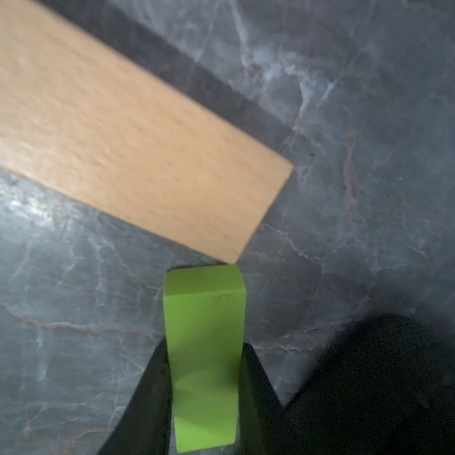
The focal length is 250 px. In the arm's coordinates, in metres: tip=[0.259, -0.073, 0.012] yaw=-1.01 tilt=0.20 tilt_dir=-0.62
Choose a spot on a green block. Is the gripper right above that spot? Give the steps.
Green block: pixel (205, 294)
Going straight down, the gripper lands at: (207, 365)
Gap right in the image ≈ -0.002 m
Gap up in the image ≈ 0.035 m
Image right, in the arm's axes = (cos(yaw), sin(yaw)) = (cos(-1.01), sin(-1.01)) = (0.532, -0.847)
Image up, in the arm's axes = (-sin(yaw), cos(yaw)) = (0.847, 0.532)
Move = gap right · image right + gap up · image up = -0.002 · (0.532, -0.847) + 0.035 · (0.847, 0.532) = (0.029, 0.020) m
New position = tip + move = (0.259, -0.073) + (0.029, 0.020) = (0.288, -0.053) m
Length of the move = √(0.029² + 0.020²) = 0.035 m
Lined up (within 0.02 m)? 0.035 ≥ 0.02, so no
